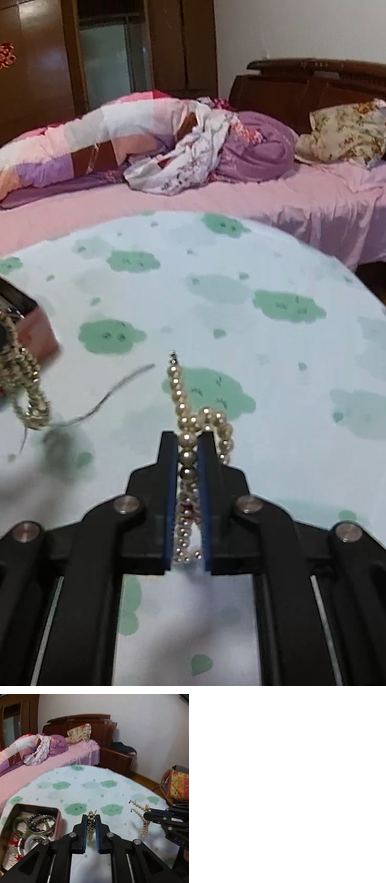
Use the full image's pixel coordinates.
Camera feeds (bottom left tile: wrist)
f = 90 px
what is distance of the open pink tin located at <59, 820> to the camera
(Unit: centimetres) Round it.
Around 18 centimetres
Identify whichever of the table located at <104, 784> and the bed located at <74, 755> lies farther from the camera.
The bed
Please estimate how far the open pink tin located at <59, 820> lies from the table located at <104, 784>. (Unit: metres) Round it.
Around 0.22 metres
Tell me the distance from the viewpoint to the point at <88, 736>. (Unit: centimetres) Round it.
Around 131 centimetres
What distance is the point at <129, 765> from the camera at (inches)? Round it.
Around 49 inches
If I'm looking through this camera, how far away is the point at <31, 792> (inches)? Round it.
Around 11 inches
